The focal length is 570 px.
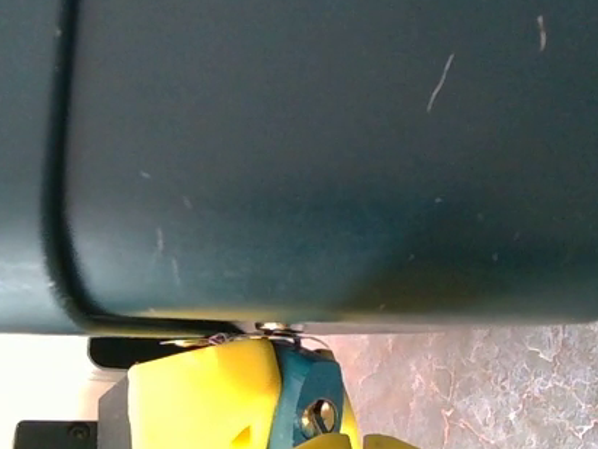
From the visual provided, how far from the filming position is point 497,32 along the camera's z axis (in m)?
0.055

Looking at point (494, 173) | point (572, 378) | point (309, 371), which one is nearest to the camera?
point (494, 173)

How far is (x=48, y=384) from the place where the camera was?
751 millimetres

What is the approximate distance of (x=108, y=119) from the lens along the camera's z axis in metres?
0.057

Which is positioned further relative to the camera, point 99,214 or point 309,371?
point 309,371

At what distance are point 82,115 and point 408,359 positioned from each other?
0.275 m

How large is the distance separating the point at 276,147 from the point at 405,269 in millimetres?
17

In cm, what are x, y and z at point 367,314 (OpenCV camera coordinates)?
(0.8, 1.0, 6.1)

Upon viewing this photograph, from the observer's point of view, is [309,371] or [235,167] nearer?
[235,167]

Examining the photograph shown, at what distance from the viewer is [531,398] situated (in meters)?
0.193

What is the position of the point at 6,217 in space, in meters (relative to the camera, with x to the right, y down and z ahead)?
(-0.027, -0.001, 0.055)

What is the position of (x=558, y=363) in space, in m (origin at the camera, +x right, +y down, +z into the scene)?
(0.084, 0.045, 0.174)

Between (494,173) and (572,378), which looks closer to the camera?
(494,173)

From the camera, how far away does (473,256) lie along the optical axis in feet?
0.178

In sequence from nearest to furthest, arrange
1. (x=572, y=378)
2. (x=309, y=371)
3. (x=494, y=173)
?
(x=494, y=173)
(x=309, y=371)
(x=572, y=378)

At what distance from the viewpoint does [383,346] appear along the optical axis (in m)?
0.342

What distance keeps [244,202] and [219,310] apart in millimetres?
13

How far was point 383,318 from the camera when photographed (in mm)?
62

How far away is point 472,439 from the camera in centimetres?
24.6

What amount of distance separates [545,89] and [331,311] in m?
0.031

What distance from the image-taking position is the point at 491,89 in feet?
0.180

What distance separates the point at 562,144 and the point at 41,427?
0.545ft
